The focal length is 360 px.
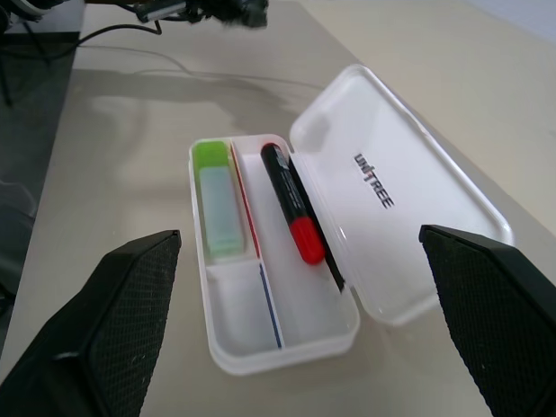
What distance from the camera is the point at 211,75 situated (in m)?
0.43

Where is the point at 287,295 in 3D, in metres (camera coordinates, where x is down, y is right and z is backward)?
(0.054, 0.006, -0.221)

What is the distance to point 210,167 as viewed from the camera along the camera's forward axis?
275mm

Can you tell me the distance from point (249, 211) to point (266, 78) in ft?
0.81

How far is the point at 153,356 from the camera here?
0.255ft

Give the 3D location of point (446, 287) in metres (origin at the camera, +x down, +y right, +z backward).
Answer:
(0.020, 0.042, -0.089)

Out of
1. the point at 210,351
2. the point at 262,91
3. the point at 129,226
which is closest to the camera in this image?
the point at 210,351

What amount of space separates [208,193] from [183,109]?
0.525 ft

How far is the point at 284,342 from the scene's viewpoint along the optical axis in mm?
198

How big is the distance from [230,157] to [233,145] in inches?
0.46

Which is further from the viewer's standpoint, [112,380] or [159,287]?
[159,287]

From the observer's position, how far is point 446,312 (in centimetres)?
8.8

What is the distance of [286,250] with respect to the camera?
248 mm

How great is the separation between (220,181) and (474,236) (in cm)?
20.7

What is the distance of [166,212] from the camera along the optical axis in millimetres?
270

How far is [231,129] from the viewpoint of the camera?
35.8 cm

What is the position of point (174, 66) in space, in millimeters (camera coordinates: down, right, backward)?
(-177, -130, -441)

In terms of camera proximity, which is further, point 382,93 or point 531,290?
point 382,93

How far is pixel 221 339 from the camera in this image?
199 millimetres

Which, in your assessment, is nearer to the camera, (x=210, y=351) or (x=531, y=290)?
(x=531, y=290)

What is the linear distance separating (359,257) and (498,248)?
0.15 meters

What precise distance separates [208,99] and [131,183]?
0.15 meters

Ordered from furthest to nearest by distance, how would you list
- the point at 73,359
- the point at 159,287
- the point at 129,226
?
the point at 129,226, the point at 159,287, the point at 73,359
